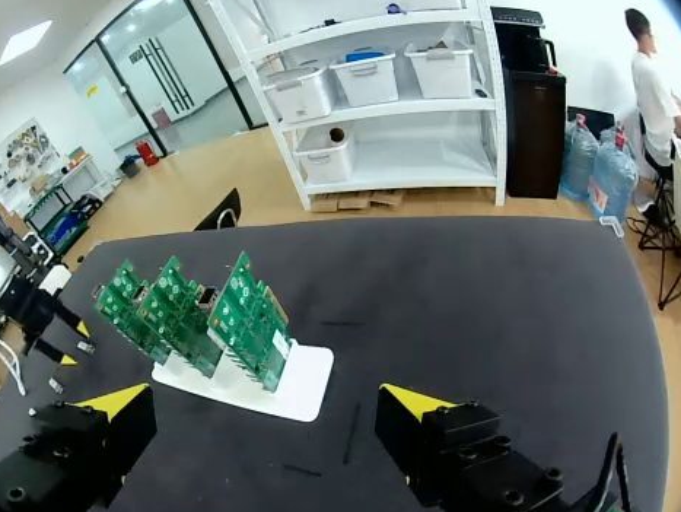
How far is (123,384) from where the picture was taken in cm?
31.9

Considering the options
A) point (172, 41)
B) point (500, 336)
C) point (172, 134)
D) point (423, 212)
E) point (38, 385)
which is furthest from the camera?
point (172, 134)

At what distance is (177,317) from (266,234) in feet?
0.860

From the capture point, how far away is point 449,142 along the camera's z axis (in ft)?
5.636

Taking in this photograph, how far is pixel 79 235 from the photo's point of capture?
2.659 m

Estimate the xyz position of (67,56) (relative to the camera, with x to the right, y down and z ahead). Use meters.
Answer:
(-3.513, -3.029, 2.310)

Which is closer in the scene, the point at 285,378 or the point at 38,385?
the point at 285,378

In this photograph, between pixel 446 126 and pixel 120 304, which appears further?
pixel 446 126

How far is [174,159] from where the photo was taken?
337.6cm

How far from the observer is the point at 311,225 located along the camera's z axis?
1.540 feet

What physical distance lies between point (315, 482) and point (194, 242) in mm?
461

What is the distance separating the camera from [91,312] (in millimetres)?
452

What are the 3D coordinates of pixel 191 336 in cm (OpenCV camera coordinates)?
(-13.6, 7.4, 25.4)

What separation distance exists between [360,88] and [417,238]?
1.119 metres

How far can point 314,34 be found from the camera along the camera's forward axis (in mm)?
1068

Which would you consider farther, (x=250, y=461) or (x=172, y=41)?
(x=172, y=41)

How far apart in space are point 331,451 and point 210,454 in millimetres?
125

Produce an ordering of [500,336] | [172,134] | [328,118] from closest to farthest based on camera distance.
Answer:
[500,336], [328,118], [172,134]

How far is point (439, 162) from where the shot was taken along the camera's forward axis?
5.231ft

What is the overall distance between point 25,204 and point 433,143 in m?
4.174

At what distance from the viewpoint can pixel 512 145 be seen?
1.321 metres

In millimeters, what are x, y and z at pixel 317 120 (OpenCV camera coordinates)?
(-86, -646, 1366)

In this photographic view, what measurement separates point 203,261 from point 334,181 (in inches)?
49.95
